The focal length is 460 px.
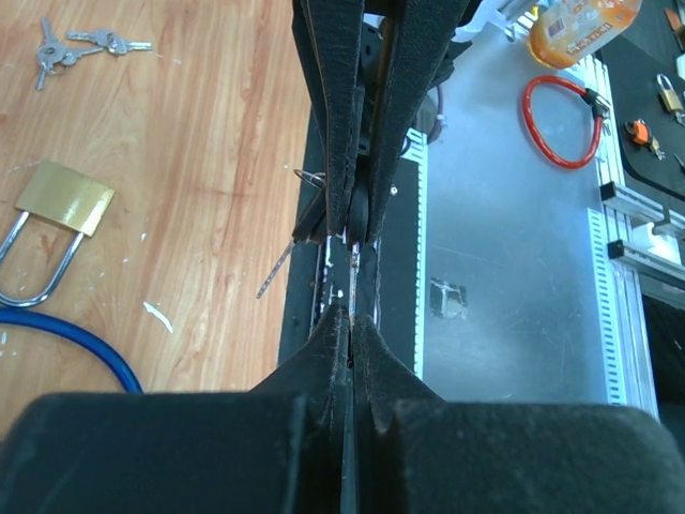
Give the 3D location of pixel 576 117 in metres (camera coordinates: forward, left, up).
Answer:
(0.814, -0.418, 0.249)

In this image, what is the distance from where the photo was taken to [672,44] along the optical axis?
347.1 cm

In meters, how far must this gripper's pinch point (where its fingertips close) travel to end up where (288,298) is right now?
0.32

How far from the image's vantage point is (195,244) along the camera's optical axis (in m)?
0.42

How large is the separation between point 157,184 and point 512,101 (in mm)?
567

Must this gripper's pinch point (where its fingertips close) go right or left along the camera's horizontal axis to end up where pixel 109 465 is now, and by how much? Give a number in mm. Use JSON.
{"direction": "left", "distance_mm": 19}

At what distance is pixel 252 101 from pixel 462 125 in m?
0.31

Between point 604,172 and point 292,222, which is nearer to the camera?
point 292,222

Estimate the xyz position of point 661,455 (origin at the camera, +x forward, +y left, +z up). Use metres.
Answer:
(0.032, -0.023, -0.014)

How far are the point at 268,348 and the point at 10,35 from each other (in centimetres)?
34.9

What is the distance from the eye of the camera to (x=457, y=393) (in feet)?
1.71

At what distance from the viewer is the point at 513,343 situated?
0.59 metres

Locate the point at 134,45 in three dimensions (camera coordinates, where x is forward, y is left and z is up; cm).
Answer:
(44.7, 20.0, 20.3)

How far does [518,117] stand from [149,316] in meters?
0.62

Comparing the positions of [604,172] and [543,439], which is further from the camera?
[604,172]

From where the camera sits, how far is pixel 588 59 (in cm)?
90.9

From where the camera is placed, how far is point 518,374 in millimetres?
575

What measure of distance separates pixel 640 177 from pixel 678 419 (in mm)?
458

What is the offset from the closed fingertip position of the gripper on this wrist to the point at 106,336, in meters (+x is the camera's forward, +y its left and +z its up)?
(0.221, 0.191, -0.044)

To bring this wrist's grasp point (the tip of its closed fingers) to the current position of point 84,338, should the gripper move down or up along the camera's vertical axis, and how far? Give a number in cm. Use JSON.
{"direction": "down", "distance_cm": 4.2}

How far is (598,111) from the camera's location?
833 millimetres

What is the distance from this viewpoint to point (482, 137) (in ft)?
2.20

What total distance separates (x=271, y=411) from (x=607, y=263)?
0.83 meters

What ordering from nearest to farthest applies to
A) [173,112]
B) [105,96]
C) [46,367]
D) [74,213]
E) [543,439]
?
[543,439] → [46,367] → [74,213] → [105,96] → [173,112]

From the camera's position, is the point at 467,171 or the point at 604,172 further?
the point at 604,172

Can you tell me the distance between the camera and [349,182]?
5.15 inches

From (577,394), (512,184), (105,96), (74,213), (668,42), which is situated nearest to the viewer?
(74,213)
